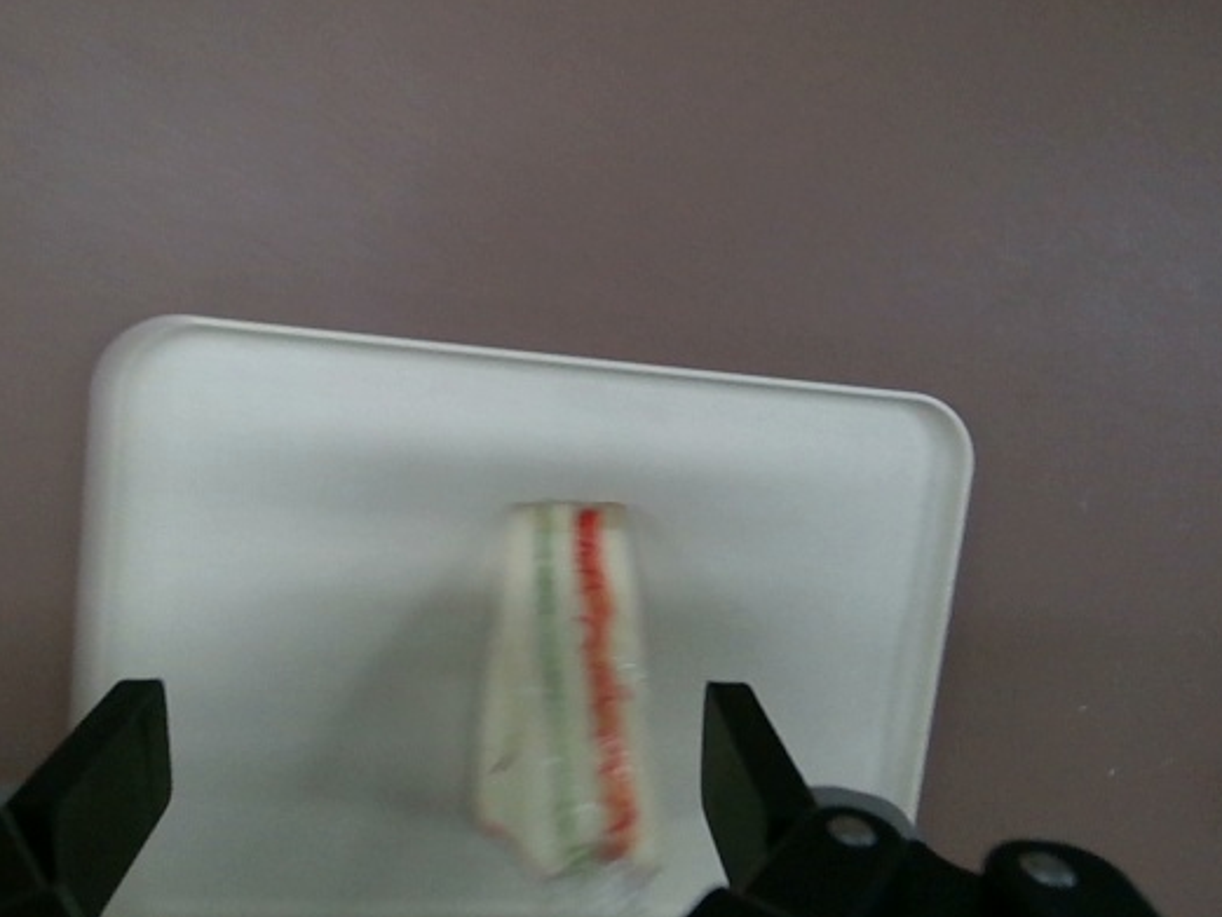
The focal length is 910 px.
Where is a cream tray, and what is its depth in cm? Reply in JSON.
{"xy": [270, 510], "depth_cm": 37.5}
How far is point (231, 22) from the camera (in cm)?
35.4
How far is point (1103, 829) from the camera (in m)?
0.452
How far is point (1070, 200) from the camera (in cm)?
41.4
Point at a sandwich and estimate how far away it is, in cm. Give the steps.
Position in the image: (571, 683)
Edges: (548, 504), (568, 876)
Apparent size = √((568 − 548)² + (876 − 504)²) = 373 px
True size ≈ 14.3 cm
Distance = focal length × true size / apparent size = 910 × 14.3 / 373 = 34.9 cm
